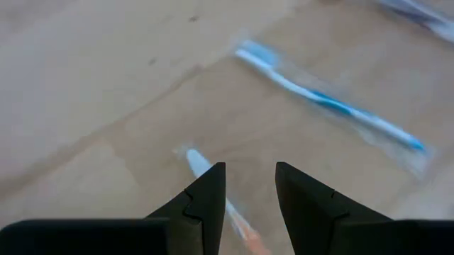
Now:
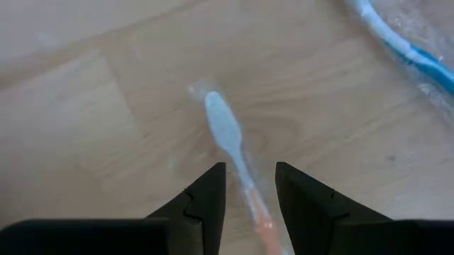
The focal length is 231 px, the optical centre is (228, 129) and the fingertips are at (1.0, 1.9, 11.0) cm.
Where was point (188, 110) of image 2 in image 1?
[175, 166]
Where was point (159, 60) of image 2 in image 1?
[148, 136]
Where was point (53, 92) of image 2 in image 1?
[70, 175]
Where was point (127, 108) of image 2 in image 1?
[129, 174]
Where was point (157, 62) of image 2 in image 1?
[147, 137]
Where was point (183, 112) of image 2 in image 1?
[171, 168]
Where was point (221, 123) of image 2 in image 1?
[201, 170]
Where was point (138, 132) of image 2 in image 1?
[139, 190]
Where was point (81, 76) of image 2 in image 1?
[91, 158]
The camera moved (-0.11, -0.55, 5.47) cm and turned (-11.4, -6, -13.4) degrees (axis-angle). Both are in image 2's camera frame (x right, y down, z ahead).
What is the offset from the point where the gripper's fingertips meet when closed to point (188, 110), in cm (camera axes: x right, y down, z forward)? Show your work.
Same point in image 1: (175, 166)
Lens distortion: small
With the camera's turn undone = (175, 166) rotated by (11.4, 6, 13.4) degrees = (198, 110)
Parallax in x = 198 − 188 = 10 px
Pixels from centre = 198 − 228 = -30 px
Depth = (focal length × move right − pixels from centre × move ahead) ÷ parallax = (231 × (-0.11) − (-30) × 5.47) ÷ 10 = (-25.41 − (-164.1)) ÷ 10 = 138.69 ÷ 10 = 13.9 cm
Right of the camera = (x − centre x) × depth ÷ focal length = (188 − 228) × 13.9 ÷ 231 = -2.4 cm
Down from the camera = (y − centre y) × depth ÷ focal length = (110 − 129) × 13.9 ÷ 231 = -1.1 cm
Offset = (right, down, depth) − fingertips = (-2.4, -1.1, 13.9) − (1.0, 1.9, 11.0) = (-3.4, -3.0, 2.9) cm
Between the fingers? no
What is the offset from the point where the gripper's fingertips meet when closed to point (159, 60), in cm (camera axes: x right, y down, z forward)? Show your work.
Same point in image 1: (148, 136)
Lens distortion: small
With the camera's turn undone = (148, 136) rotated by (11.4, 6, 13.4) degrees = (179, 75)
Parallax in x = 179 − 159 = 20 px
Pixels from centre = 179 − 228 = -49 px
Depth = (focal length × move right − pixels from centre × move ahead) ÷ parallax = (231 × (-0.11) − (-49) × 5.47) ÷ 20 = (-25.41 − (-268.03)) ÷ 20 = 242.62 ÷ 20 = 12.1 cm
Right of the camera = (x − centre x) × depth ÷ focal length = (159 − 228) × 12.1 ÷ 231 = -3.6 cm
Down from the camera = (y − centre y) × depth ÷ focal length = (60 − 129) × 12.1 ÷ 231 = -3.6 cm
Offset = (right, down, depth) − fingertips = (-3.6, -3.6, 12.1) − (1.0, 1.9, 11.0) = (-4.6, -5.5, 1.1) cm
Between the fingers? no
